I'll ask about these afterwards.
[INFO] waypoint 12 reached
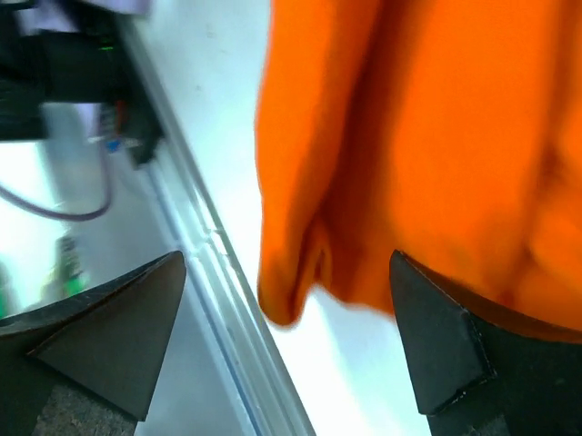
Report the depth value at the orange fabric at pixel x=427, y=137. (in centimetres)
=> 13.4 cm.
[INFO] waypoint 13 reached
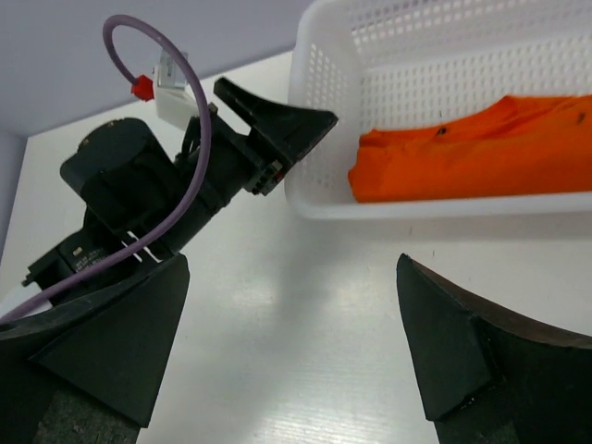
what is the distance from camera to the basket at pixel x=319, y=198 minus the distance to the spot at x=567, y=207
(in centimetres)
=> 11.6 cm.
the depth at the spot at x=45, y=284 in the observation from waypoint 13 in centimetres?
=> 27.6 cm.
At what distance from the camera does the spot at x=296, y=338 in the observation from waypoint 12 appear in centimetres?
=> 23.1 cm.
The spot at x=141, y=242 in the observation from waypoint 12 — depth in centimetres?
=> 39.0 cm.
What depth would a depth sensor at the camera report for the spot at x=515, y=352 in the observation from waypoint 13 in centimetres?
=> 6.6 cm.
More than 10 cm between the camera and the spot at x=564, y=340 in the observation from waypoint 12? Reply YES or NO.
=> NO.
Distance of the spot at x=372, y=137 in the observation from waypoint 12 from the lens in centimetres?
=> 15.4 cm.
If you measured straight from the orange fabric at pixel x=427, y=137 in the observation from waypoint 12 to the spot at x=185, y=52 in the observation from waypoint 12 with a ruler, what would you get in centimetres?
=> 20.4 cm.
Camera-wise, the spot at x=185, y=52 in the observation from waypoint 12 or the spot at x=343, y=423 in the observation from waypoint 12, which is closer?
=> The spot at x=343, y=423 in the observation from waypoint 12.
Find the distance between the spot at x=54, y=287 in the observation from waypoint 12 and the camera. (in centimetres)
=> 78.8 cm.
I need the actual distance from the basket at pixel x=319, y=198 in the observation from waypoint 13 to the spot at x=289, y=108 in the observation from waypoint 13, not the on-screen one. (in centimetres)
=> 10.2 cm.
